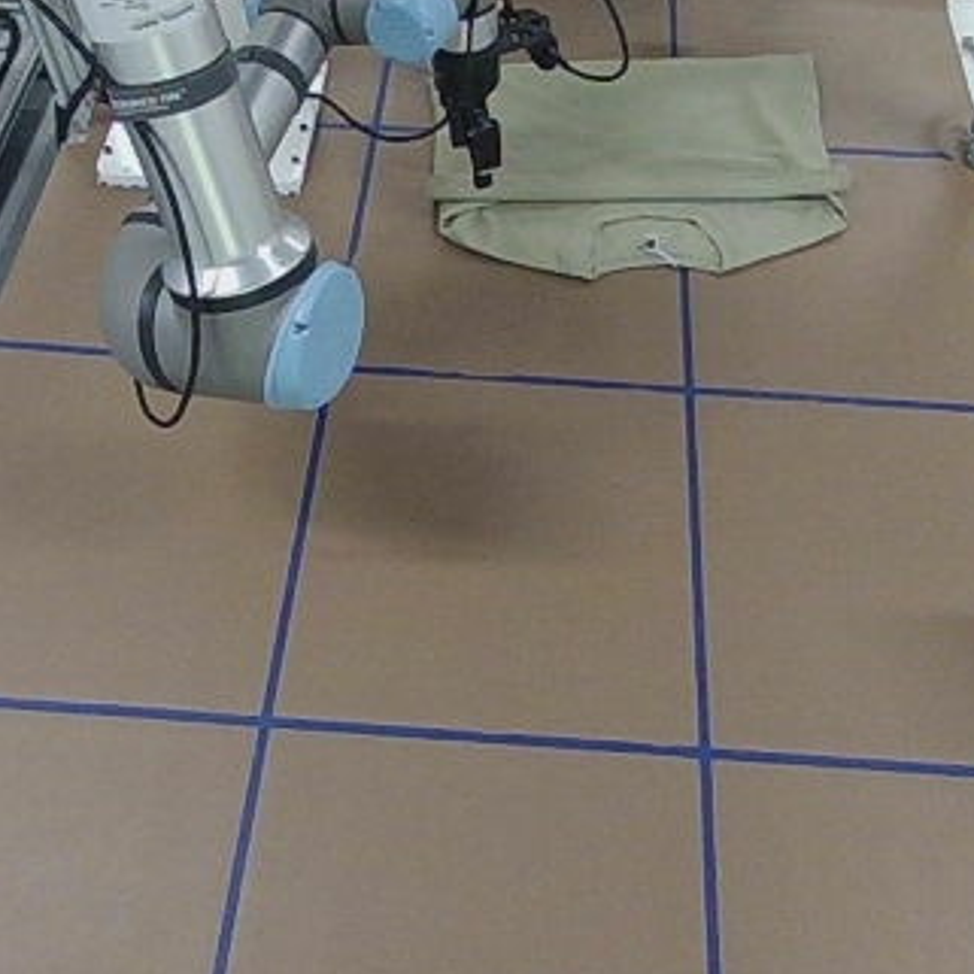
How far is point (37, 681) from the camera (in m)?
1.041
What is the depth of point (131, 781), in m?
0.991
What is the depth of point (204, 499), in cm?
115.3
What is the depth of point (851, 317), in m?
1.299
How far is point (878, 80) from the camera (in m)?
1.540
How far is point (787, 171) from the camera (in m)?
1.405
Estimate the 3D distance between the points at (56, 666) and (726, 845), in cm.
63.0
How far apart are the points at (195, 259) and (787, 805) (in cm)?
67.8
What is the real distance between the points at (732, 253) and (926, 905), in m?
0.731
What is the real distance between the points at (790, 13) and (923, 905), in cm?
120.9
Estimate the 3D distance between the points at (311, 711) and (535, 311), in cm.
52.5
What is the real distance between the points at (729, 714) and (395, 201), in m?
0.736
